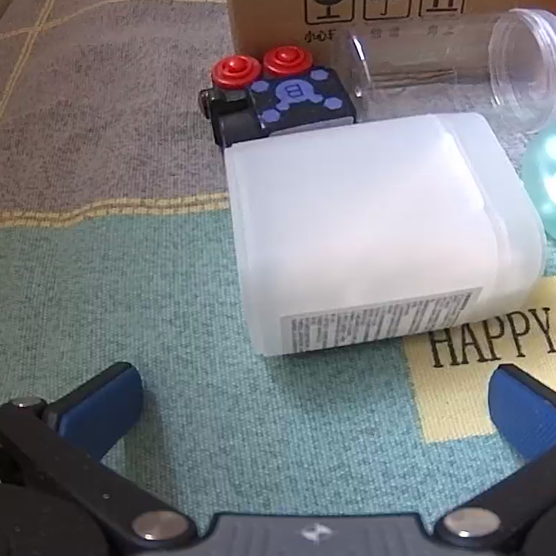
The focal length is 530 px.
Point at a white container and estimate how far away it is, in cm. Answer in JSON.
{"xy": [394, 226], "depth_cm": 13.6}
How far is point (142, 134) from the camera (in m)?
0.215
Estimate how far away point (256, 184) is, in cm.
14.6
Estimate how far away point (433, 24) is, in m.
0.213
